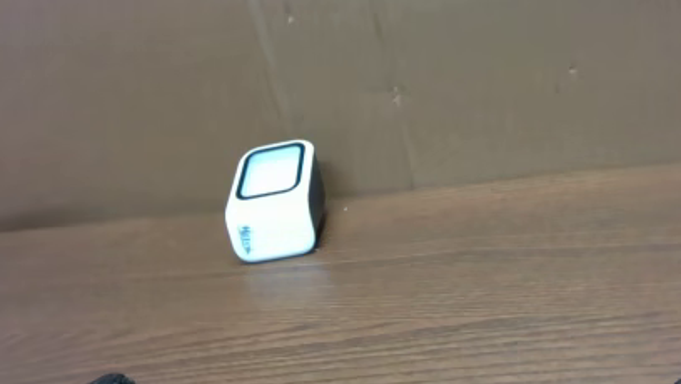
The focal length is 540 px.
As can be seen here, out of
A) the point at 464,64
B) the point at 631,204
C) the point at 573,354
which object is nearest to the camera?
the point at 573,354

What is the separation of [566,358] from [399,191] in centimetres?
35.7

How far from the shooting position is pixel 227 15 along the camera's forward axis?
2.116 ft

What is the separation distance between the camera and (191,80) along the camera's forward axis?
2.296ft

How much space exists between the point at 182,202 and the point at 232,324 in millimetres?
345

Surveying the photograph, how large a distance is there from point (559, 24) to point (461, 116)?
140 millimetres

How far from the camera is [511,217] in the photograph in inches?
20.66

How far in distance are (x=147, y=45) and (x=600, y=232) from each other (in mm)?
566

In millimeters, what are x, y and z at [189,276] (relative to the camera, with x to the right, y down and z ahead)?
(-158, 90, 599)

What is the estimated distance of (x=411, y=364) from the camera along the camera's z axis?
1.222 ft

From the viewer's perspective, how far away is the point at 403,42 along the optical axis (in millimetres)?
588

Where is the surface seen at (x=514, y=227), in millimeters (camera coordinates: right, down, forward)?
(169, 35, 505)

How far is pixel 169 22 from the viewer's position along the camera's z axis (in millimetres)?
675

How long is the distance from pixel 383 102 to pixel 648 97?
0.285 metres

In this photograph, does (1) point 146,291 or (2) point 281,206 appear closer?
(2) point 281,206

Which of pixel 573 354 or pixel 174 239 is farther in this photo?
pixel 174 239

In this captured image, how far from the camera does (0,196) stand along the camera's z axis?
915 millimetres

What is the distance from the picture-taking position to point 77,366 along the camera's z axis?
0.490 metres

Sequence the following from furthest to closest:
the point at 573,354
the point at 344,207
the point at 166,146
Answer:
the point at 166,146, the point at 344,207, the point at 573,354

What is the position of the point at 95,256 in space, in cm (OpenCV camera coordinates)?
(-30.6, 8.2, 72.3)

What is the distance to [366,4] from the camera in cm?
58.4

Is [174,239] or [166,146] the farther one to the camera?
[166,146]

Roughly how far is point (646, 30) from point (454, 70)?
19.4 centimetres
